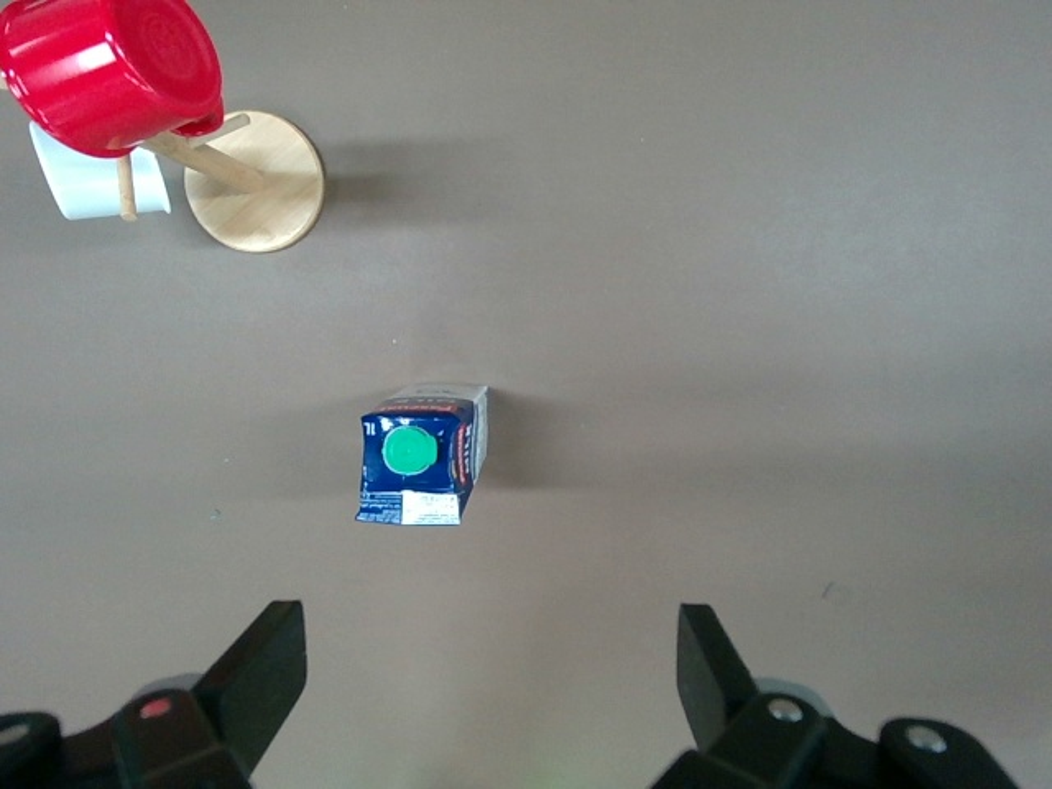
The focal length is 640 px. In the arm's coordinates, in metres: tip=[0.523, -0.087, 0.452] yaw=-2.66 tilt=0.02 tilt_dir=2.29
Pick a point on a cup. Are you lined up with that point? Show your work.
Cup: pixel (83, 181)
Going straight down, the gripper lands at: (519, 414)
Gap right in the image ≈ -0.286 m
Gap up in the image ≈ 0.188 m
Image right, in the arm's axes = (cos(yaw), sin(yaw)) = (cos(-2.66), sin(-2.66)) = (-0.886, -0.463)
Image up, in the arm's axes = (-sin(yaw), cos(yaw)) = (0.463, -0.886)
Move = gap right * image right + gap up * image up = -0.286 * (-0.886, -0.463) + 0.188 * (0.463, -0.886) = (0.340, -0.034) m
Target = tip + move = (0.523, -0.087) + (0.340, -0.034) = (0.863, -0.121) m
Distance to move = sqrt(0.340^2 + (-0.034)^2) = 0.342 m
Lined up (within 0.02 m)? 0.342 >= 0.02, so no
